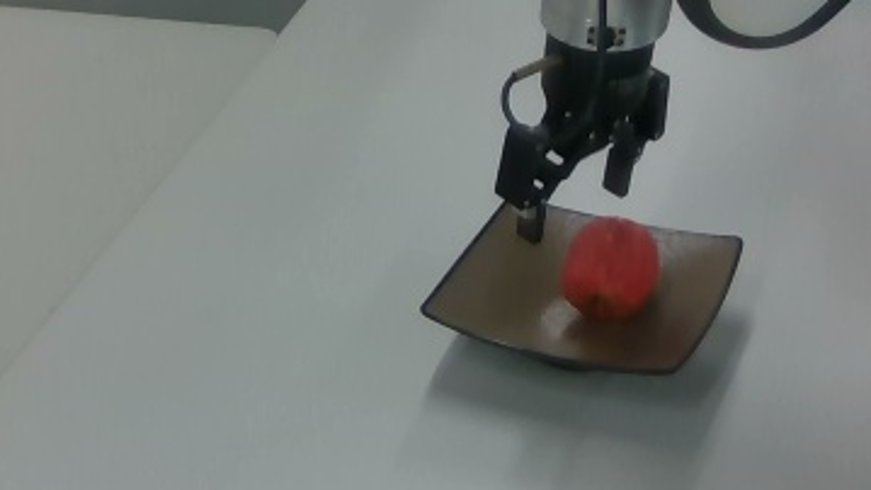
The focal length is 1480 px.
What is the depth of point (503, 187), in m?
1.085
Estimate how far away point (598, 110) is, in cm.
103.7
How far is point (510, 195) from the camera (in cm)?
108.0
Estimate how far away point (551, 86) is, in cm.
104.7
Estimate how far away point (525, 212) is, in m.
1.106
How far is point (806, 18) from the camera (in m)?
0.863
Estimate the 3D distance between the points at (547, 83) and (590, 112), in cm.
3.8
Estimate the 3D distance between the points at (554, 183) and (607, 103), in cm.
7.7
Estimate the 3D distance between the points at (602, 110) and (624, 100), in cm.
1.6
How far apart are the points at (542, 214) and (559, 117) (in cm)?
8.0
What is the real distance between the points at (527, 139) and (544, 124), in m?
0.024
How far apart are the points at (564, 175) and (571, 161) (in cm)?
1.2
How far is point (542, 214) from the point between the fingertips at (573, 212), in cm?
5.6
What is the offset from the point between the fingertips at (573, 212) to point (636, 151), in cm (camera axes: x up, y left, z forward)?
4.4, -4.4, -1.8
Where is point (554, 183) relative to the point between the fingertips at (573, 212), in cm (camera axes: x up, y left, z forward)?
1.5, 2.7, -6.1
